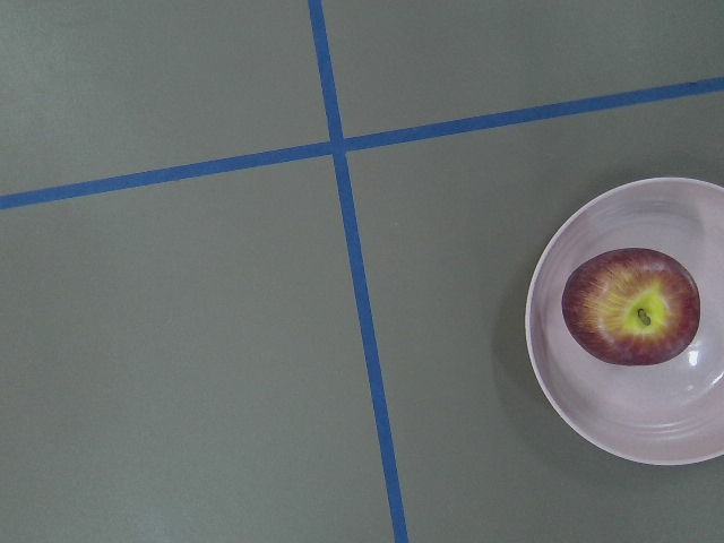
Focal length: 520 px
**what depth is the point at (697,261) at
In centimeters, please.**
Looks like 38.3 cm.

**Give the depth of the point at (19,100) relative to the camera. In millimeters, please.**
Depth: 404 mm.

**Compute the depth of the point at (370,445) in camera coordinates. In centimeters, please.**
About 39.9 cm from the camera.

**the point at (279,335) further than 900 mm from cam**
No

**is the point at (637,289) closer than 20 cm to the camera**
No

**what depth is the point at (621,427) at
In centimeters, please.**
I'd say 38.1 cm.

